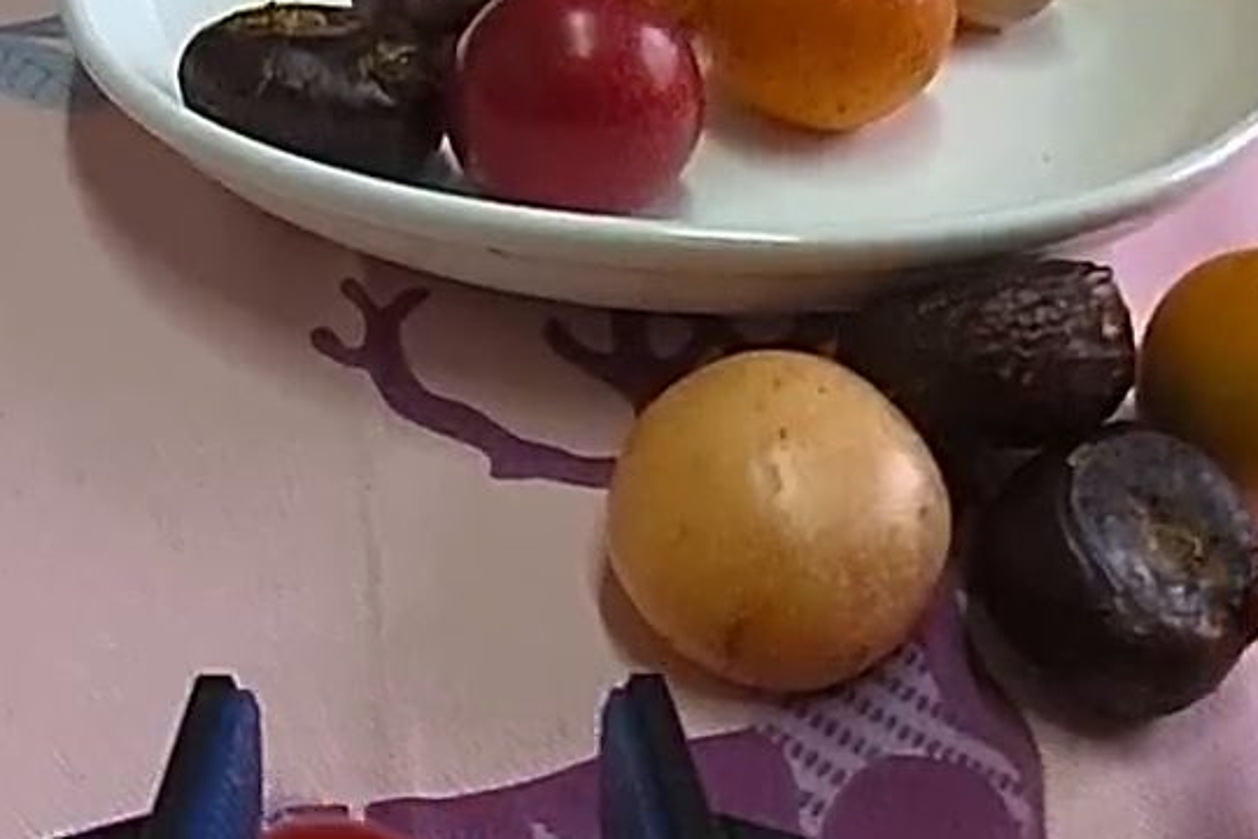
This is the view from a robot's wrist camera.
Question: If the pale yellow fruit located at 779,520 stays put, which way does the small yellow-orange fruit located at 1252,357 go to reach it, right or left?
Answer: Left.

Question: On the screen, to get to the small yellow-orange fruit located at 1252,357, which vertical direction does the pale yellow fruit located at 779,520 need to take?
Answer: Up.

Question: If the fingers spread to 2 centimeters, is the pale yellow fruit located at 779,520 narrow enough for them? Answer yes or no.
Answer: No.

